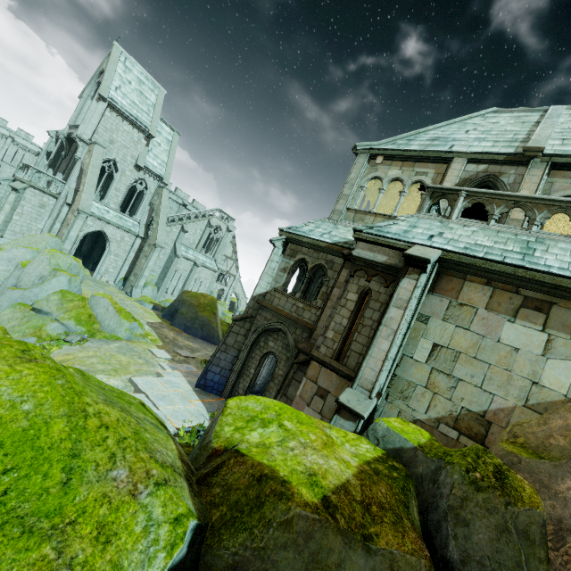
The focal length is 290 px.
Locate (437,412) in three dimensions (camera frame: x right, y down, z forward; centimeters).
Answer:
(384, 321, 720)

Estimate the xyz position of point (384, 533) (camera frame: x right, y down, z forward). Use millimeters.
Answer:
(852, 2121, 2445)

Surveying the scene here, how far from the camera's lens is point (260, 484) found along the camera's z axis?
236 cm

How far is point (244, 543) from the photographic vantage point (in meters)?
2.03

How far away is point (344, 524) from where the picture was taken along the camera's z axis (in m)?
2.31

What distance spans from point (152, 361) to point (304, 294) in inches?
345

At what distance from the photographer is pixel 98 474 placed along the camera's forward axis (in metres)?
1.65

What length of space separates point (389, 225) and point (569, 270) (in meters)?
4.53

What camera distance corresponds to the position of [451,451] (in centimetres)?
394

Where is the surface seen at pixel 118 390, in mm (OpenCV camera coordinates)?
(-2051, 1285, 3500)

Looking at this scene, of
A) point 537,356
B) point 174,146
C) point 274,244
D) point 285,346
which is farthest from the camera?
point 174,146

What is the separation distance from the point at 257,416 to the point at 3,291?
23318 mm

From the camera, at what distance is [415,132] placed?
1490cm

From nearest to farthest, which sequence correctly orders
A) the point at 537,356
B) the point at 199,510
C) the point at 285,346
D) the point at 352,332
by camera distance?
the point at 199,510, the point at 537,356, the point at 352,332, the point at 285,346

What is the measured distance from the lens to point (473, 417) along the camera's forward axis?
22.4 feet

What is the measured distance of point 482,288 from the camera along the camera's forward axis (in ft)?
24.5

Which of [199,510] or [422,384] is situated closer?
[199,510]

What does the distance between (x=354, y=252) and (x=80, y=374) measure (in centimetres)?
797

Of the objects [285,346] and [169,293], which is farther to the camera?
[169,293]

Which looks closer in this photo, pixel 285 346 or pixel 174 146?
pixel 285 346

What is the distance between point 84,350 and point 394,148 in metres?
17.1

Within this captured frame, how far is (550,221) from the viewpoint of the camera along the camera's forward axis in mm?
20312

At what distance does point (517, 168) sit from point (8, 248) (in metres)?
30.1
